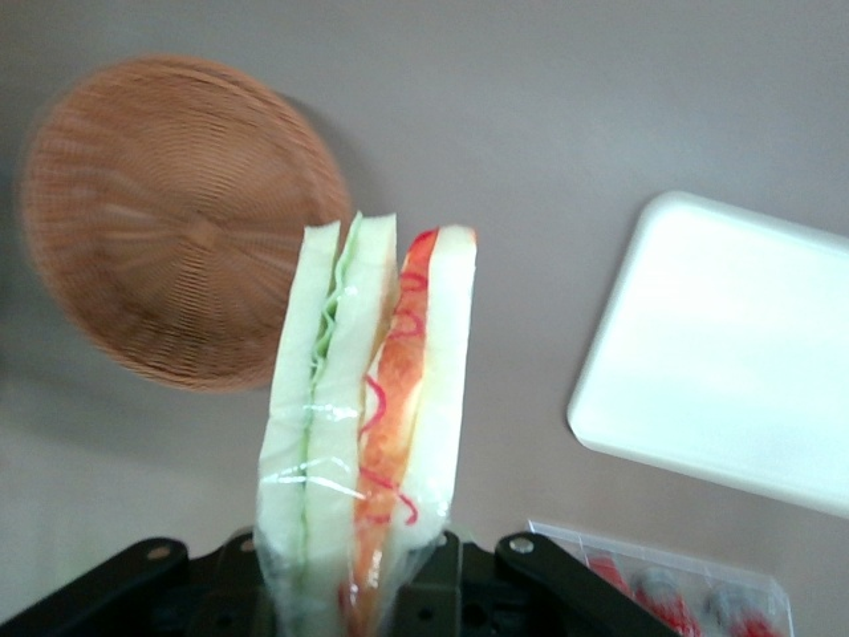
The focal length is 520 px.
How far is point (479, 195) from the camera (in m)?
0.486
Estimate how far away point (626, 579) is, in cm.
59.0
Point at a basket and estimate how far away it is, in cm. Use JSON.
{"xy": [174, 219], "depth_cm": 49.4}
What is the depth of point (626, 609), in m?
0.091
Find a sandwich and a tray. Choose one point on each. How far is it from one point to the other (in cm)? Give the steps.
Sandwich: at (365, 425), depth ≈ 10.6 cm
Tray: at (728, 347), depth ≈ 51.5 cm
Difference across the image ≈ 31.6 cm
Depth difference = 51.5 - 10.6 = 40.9 cm
Distance = √(difference across the image² + depth difference²) = √(31.6² + 40.9²) = 51.7 cm
